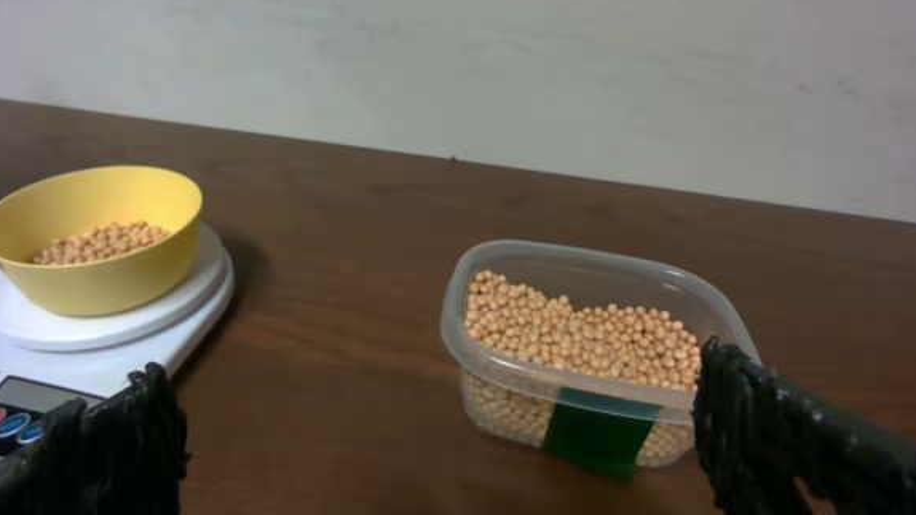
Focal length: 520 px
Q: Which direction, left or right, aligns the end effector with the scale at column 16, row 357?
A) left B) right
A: A)
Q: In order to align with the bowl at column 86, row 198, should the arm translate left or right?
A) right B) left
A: B)
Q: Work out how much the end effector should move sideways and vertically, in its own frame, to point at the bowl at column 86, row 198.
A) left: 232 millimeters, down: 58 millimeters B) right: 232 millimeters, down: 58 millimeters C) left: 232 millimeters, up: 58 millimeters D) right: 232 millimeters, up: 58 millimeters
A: A)
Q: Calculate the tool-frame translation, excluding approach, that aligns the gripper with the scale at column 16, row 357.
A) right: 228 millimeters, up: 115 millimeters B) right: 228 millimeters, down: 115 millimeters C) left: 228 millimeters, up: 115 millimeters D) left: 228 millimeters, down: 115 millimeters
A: D)
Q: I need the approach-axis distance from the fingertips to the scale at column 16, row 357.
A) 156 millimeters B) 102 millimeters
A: A)
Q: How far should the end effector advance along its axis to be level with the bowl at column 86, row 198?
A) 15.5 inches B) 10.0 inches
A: B)
